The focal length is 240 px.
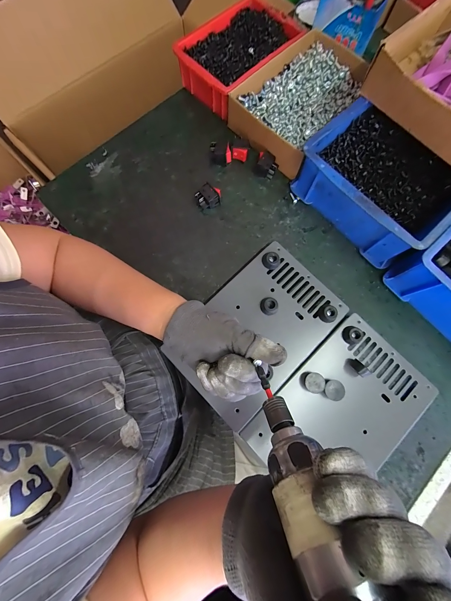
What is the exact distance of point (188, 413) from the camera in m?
0.42

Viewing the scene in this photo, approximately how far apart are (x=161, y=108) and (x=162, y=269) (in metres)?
0.31

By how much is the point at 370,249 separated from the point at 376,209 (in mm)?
69

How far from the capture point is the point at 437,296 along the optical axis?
0.31 m

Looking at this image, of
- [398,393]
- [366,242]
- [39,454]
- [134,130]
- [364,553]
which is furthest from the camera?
[134,130]

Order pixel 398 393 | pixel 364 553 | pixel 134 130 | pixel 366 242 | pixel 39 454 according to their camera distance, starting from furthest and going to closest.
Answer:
pixel 134 130 → pixel 366 242 → pixel 398 393 → pixel 39 454 → pixel 364 553

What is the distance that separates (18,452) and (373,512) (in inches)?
8.59

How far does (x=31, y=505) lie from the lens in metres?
0.16

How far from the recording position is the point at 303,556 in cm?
11.9

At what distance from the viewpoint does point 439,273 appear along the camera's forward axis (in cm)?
29.0

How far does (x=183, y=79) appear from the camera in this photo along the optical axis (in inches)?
16.98

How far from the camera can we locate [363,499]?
0.12m

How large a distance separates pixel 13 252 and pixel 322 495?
300 mm

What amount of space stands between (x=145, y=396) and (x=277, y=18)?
0.66 m

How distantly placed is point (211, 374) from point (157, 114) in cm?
46.9

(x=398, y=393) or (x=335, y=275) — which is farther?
(x=335, y=275)

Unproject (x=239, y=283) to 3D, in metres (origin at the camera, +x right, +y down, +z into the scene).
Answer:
(0.020, -0.024, 0.354)

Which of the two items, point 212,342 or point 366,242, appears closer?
point 212,342

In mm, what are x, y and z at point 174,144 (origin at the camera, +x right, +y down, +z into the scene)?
(-88, -272, 423)

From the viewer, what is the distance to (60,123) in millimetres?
670

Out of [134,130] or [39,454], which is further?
[134,130]

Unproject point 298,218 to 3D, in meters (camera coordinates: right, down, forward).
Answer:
(0.118, -0.132, 0.394)

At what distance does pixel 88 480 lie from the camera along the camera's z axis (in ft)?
0.55
